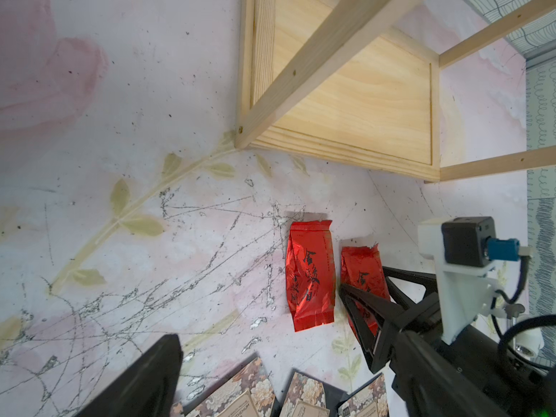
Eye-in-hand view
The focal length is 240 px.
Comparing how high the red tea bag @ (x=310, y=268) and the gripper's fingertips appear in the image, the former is higher.
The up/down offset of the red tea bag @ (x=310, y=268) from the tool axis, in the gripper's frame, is 7.0 centimeters down.
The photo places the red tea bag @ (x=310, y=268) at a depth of 24.2 centimeters.
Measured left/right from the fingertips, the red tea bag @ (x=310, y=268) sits 2.2 centimeters to the right.
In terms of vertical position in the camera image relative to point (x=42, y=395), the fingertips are further up.
